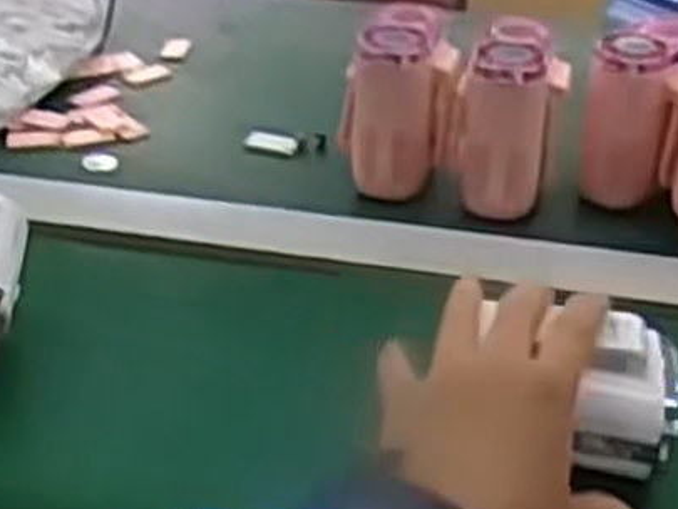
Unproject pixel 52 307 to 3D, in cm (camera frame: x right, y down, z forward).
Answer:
(-12.6, 2.3, 58.0)

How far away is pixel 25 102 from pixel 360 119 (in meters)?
0.21

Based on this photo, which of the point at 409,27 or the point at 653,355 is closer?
the point at 653,355

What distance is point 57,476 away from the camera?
1.871ft

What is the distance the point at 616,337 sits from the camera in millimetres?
481

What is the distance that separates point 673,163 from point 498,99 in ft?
0.32

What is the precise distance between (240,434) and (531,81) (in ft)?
0.72

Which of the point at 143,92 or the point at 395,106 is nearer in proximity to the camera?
the point at 395,106

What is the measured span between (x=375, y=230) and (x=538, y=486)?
0.25 m

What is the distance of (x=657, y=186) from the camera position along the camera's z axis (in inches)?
26.15

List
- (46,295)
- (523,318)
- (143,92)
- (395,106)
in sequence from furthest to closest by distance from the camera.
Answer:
(143,92) → (395,106) → (46,295) → (523,318)

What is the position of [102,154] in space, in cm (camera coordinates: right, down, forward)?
(-13.0, -5.5, 72.6)

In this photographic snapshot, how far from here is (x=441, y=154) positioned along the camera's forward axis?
26.94 inches

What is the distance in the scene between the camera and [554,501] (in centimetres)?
41.0

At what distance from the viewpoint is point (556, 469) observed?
0.41 m

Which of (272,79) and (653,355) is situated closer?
(653,355)

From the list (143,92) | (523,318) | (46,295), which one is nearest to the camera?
(523,318)

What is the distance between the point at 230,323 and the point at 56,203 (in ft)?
0.32

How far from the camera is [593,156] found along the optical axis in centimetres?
67.4

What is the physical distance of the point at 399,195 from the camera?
0.67 meters

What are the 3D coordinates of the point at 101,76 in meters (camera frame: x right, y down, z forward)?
(-0.147, -0.110, 0.816)

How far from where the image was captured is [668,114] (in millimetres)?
646

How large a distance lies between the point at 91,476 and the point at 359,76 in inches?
9.39
